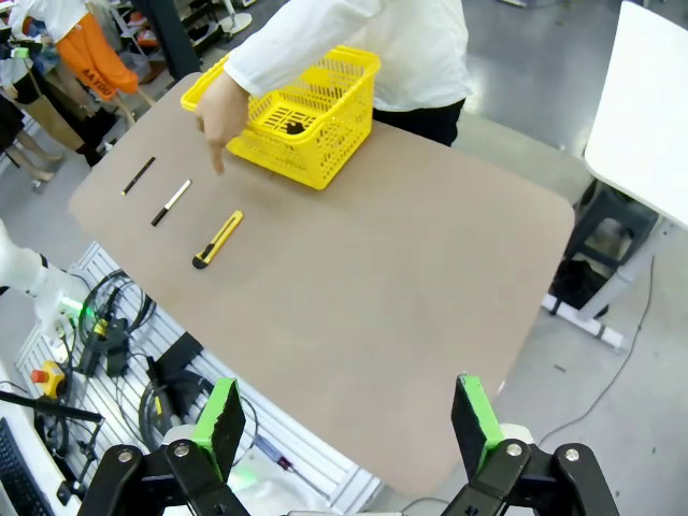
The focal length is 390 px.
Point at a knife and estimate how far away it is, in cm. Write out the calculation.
Position in the image: (217, 240)
Opposite edges: (195, 268), (242, 214)
Apparent span = √((242 - 195)² + (268 - 214)²) = 72 px
Real span ≈ 14.5 cm
Depth = focal length × real span / apparent span = 390 × 14.5 / 72 = 78.5 cm
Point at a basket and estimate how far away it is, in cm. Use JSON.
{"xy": [324, 141], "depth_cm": 64.6}
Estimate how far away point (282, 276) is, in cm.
69.8
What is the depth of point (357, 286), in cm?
66.3
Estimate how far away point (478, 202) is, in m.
0.693
